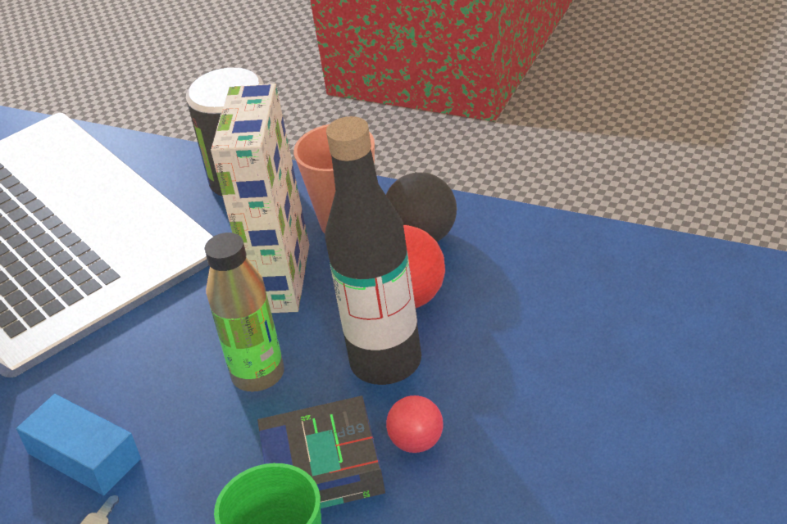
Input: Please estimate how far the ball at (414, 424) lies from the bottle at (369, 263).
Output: 4.9 inches.
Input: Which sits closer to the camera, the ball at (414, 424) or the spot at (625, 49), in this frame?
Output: The ball at (414, 424).
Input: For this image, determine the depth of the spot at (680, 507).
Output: 34.2 inches.
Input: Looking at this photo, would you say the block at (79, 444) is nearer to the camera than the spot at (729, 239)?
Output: Yes.
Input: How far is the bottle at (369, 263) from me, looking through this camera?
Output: 35.6 inches.
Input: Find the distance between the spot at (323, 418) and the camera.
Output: 36.6 inches.
